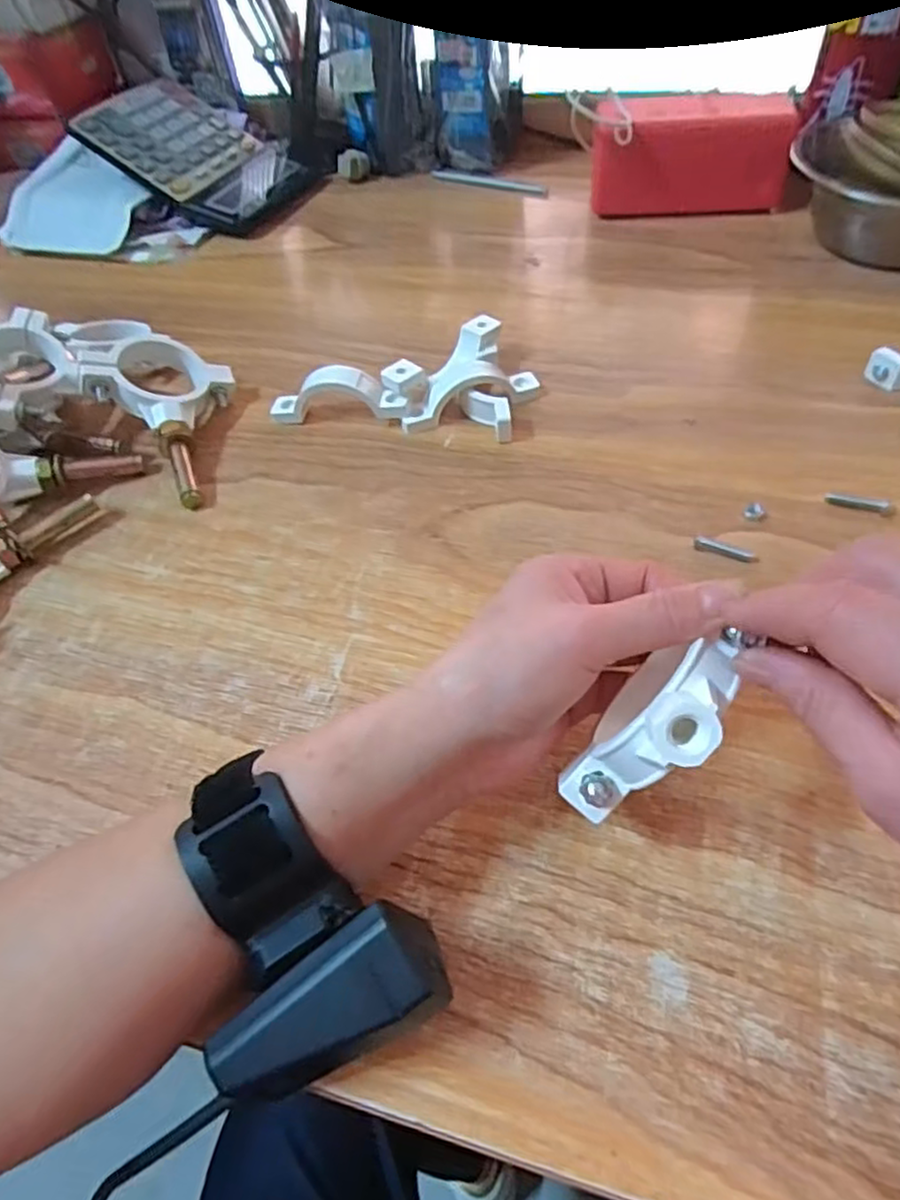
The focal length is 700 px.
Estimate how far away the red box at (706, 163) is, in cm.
56.5
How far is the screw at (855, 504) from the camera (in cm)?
35.7
